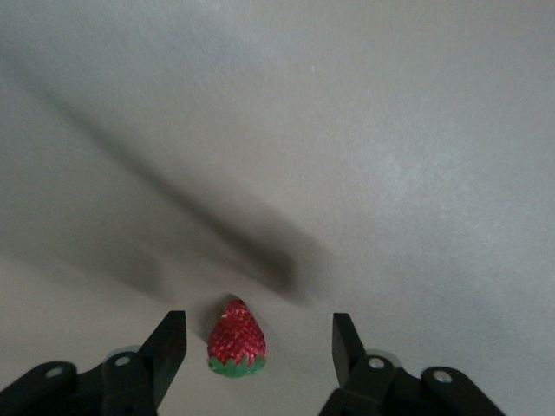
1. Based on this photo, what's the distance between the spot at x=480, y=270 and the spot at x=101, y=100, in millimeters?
Somewhere around 210 mm.
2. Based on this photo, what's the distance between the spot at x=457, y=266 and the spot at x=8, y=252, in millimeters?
Somewhere around 236 mm.
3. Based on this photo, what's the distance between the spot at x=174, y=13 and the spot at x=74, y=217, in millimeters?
Somewhere around 109 mm.
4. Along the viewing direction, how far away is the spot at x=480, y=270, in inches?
Around 7.1 in.
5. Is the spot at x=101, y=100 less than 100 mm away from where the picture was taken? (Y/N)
N
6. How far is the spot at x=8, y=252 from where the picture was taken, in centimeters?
Its depth is about 17.2 cm.
